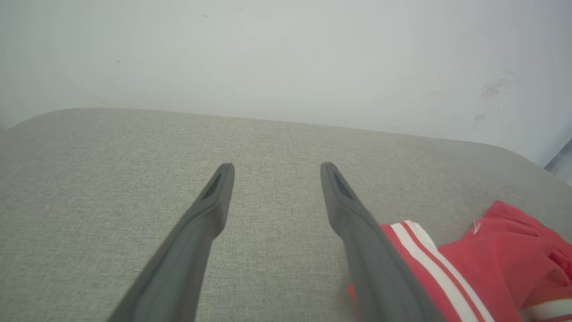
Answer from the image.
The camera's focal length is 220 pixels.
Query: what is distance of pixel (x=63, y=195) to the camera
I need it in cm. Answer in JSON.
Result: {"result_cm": 21.3}
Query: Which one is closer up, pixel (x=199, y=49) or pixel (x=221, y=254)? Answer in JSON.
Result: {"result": "pixel (x=221, y=254)"}
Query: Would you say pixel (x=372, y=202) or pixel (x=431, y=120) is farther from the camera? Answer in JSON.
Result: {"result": "pixel (x=431, y=120)"}
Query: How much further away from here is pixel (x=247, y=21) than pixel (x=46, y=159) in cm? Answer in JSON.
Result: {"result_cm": 23.4}
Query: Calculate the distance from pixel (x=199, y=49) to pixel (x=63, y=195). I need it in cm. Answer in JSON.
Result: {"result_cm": 41.6}
